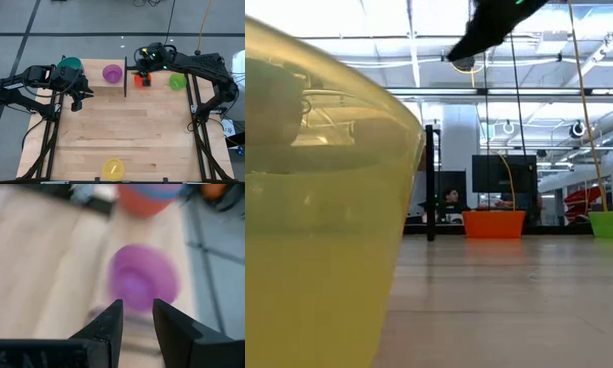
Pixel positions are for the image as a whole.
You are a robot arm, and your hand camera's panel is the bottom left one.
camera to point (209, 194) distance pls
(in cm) 265.3 cm
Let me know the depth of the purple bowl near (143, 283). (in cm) 29.5 cm
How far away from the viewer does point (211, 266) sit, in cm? 195.7 cm
